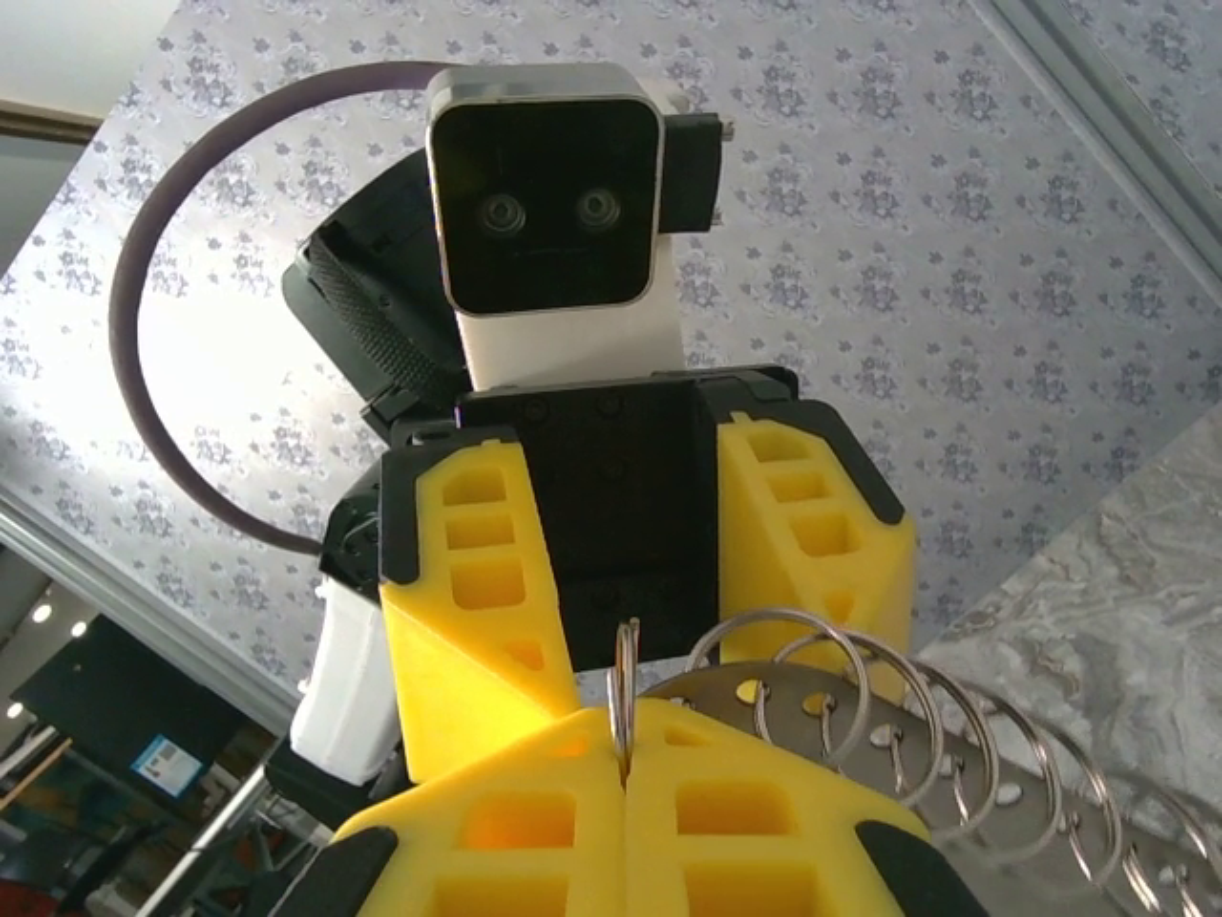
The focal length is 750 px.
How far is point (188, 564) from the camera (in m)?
0.818
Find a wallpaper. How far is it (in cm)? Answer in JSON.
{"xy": [923, 249], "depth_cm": 70.7}
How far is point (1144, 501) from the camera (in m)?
0.668
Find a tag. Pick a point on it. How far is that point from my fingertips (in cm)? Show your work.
Where the fingertips would meet: pixel (621, 741), depth ~ 9.3 cm
Tag: pixel (163, 765), depth ~ 89.8 cm
Forward = object depth - fingertip depth = 89.8 - 9.3 = 80.5 cm
Right of the fingertips ~ -54.9 cm
Down from the fingertips ~ 33.7 cm
Distance = sqrt(forward**2 + right**2 + down**2) = sqrt(80.5**2 + (-54.9)**2 + 33.7**2) = 103.1 cm
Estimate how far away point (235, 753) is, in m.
0.953
